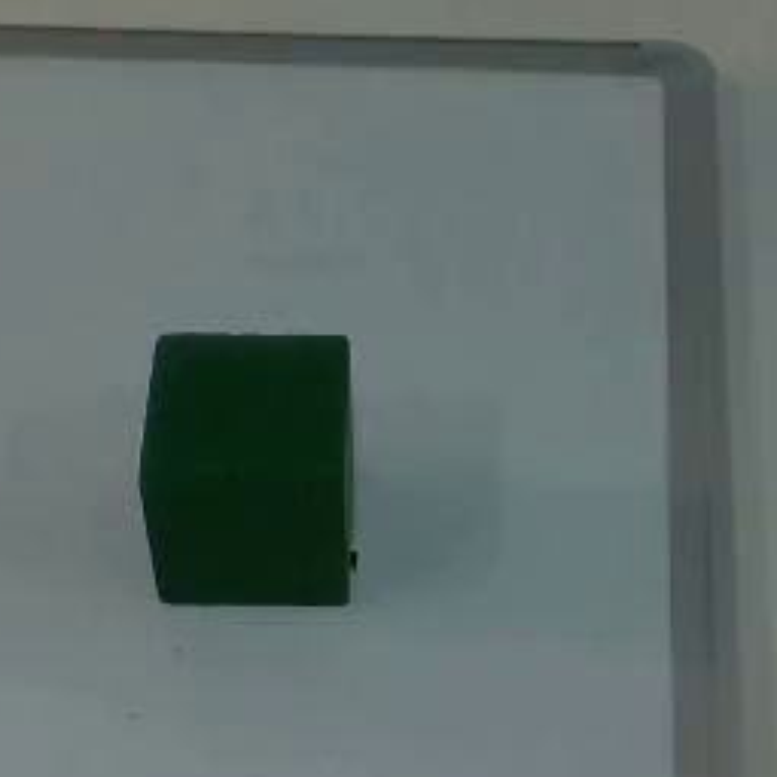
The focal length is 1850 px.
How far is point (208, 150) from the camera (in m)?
0.590
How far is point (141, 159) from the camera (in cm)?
58.8
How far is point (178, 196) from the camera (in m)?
0.577
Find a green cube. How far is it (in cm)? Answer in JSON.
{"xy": [245, 452], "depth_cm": 43.7}
